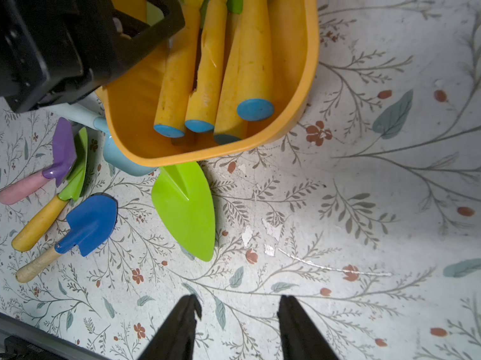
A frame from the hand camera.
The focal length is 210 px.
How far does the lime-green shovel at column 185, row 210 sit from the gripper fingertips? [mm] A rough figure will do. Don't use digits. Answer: One hundred forty-five millimetres
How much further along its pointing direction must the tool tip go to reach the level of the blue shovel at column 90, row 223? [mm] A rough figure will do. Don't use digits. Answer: One hundred seventy-one millimetres
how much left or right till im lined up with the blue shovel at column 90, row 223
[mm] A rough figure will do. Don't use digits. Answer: Left: two hundred two millimetres
